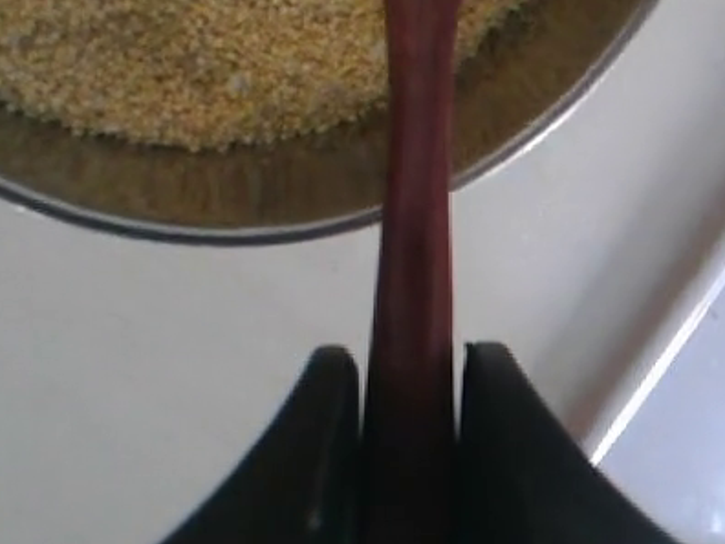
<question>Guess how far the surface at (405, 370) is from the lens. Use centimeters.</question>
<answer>~10.5 cm</answer>
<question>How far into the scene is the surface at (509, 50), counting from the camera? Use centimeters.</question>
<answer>~15.7 cm</answer>
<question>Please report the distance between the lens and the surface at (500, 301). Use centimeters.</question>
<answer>~25.0 cm</answer>
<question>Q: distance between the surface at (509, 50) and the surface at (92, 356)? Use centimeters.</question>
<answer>~13.2 cm</answer>
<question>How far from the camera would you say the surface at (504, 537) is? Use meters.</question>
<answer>~0.080 m</answer>
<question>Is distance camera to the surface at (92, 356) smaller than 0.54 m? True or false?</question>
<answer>true</answer>
